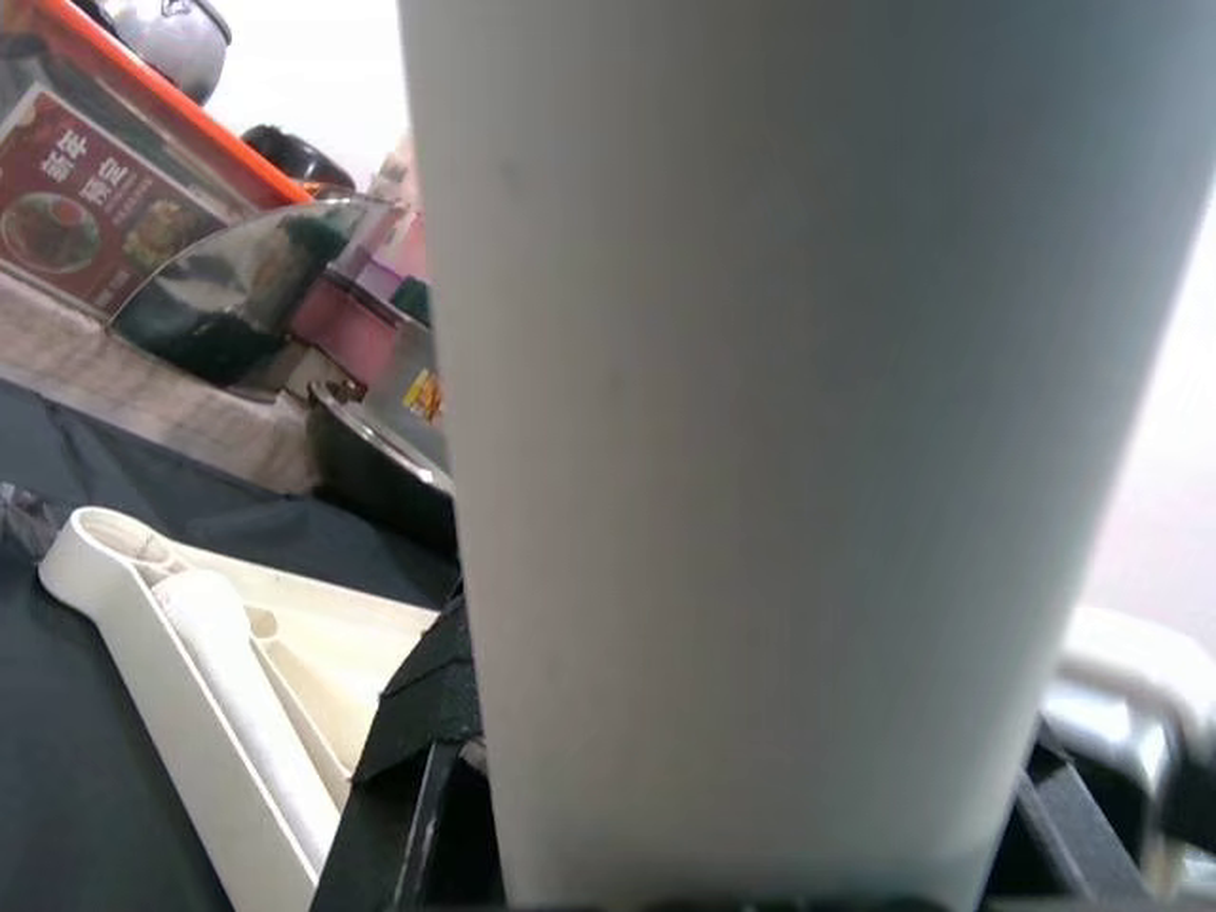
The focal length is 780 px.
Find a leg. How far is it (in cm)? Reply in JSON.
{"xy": [760, 436], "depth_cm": 4.9}
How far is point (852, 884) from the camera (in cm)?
6.2
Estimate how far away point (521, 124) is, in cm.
4.8
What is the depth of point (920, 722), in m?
0.057
